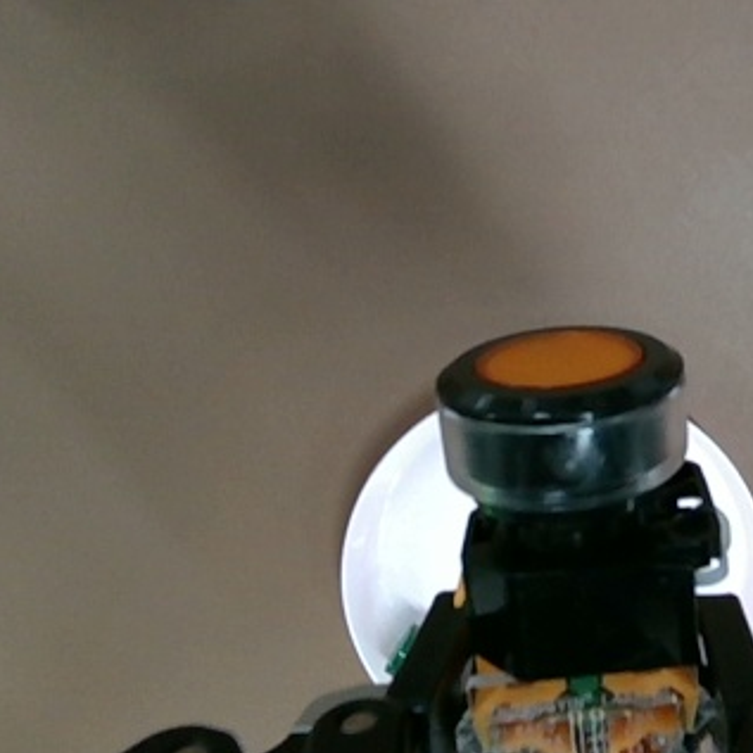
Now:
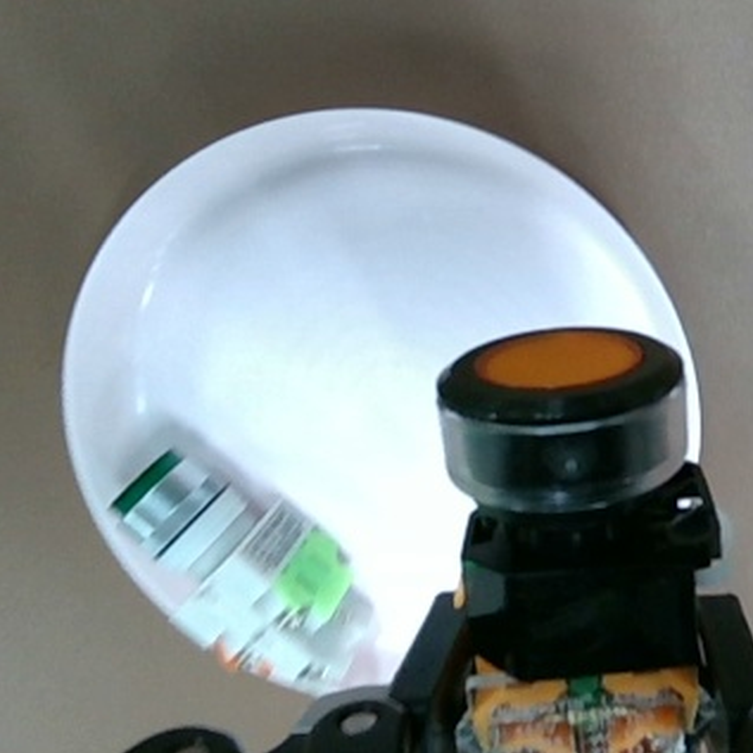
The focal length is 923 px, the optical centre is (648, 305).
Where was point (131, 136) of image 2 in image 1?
[355, 424]
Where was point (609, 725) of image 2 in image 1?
moved
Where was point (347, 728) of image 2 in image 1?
on the gripper
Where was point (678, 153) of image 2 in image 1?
[713, 365]
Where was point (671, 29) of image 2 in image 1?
[693, 289]
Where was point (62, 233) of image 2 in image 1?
[317, 496]
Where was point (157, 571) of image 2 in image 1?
hidden
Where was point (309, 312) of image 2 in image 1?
hidden
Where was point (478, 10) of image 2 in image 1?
[568, 302]
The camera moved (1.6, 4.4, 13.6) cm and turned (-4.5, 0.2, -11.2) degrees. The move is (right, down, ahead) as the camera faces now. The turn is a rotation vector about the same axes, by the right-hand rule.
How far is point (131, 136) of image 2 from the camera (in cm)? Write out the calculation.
Match in image 1: (355, 424)
Lens distortion: small
Without the rotation = (355, 424) rotated by (4.5, -0.2, 11.2) degrees = (342, 292)
Disparity in x = 342 - 131 = 211 px
Pixels from centre = 342 - 648 = -306 px
Depth = (focal length * move right - pixels from centre * move ahead) / disparity = (923 * 1.6 - (-306) * 13.6) / 211 = (1476.8 - (-4161.6)) / 211 = 5638.4 / 211 = 26.7 cm
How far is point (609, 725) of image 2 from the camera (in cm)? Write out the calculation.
Match in image 1: it moved, so can't triangulate
Depth by eye ≈ 12.9 cm
